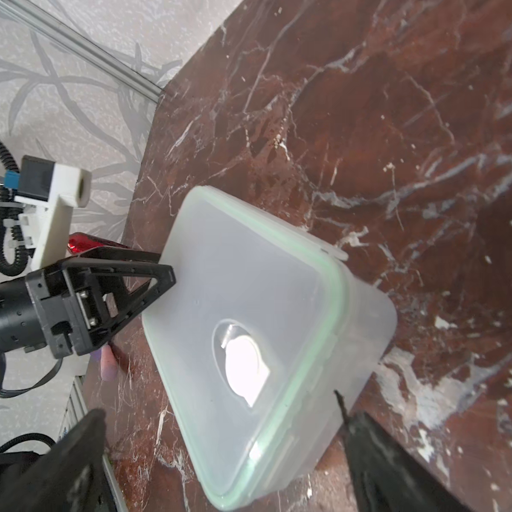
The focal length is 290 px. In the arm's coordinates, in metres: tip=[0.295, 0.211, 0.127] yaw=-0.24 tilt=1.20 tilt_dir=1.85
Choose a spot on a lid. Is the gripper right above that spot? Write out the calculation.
Lid: pixel (240, 327)
Spot straight below the gripper: (393, 421)
Error right in the picture ≈ -0.041 m
Error up in the picture ≈ 0.045 m
Picture right, in the arm's axes = (cos(yaw), sin(yaw)) = (cos(-0.24), sin(-0.24)) = (0.971, -0.238)
Picture up, in the arm's axes = (-sin(yaw), cos(yaw)) = (0.238, 0.971)
Move = error right × picture right + error up × picture up = -0.041 × (0.971, -0.238) + 0.045 × (0.238, 0.971) = (-0.029, 0.053) m
Goal = tip + move = (0.295, 0.211) + (-0.029, 0.053) = (0.266, 0.264) m
Length of the move = √((-0.029)² + 0.053²) = 0.060 m
Lined up (within 0.02 m)? 0.060 ≥ 0.02, so no
